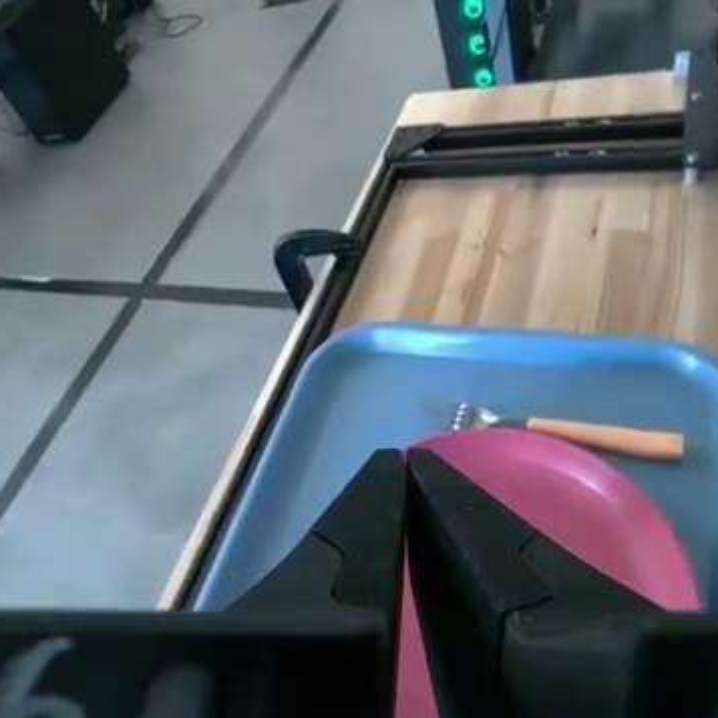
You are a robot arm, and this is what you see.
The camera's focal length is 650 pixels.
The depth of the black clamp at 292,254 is 70 centimetres.
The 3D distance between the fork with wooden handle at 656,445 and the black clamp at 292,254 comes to 41 centimetres.
